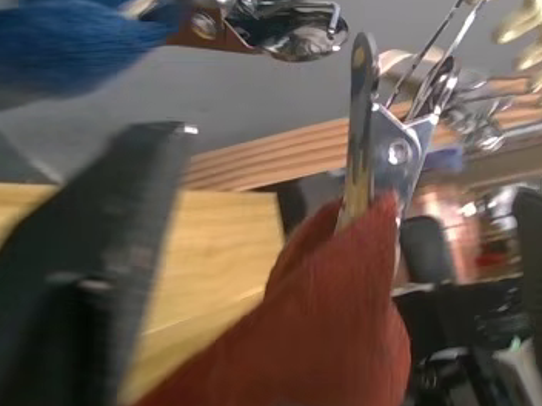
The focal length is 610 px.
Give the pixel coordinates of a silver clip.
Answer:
(364,143)

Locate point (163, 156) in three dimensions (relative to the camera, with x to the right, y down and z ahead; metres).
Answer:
(-0.014, -0.006, 0.082)

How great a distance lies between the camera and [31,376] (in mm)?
55

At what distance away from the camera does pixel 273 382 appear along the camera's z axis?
97 millimetres

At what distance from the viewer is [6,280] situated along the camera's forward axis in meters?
0.060

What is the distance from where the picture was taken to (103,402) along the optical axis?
6.8cm

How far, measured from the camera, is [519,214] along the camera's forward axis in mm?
98

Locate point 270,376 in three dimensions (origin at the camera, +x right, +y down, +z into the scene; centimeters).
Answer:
(0.0, 2.7, 9.7)

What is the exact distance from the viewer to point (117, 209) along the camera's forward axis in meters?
0.070

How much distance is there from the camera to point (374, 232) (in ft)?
0.349

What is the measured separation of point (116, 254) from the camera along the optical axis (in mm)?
63
